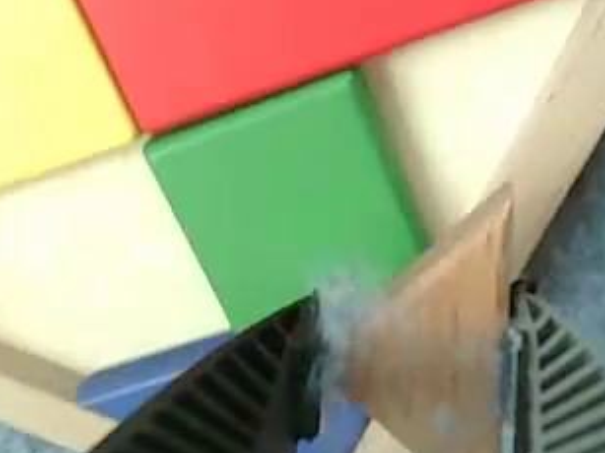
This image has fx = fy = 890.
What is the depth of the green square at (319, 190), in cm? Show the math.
True size: about 3.6 cm
Opposite edges: (187, 238), (397, 163)
Size in the image = sqrt((397 - 187)^2 + (238 - 163)^2) = 223 px
Distance from the camera = focal length * true size / size in the image = 890 * 3.6 / 223 = 14.4 cm
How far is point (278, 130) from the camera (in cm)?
13.4
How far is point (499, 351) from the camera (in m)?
0.118
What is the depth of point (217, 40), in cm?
12.9
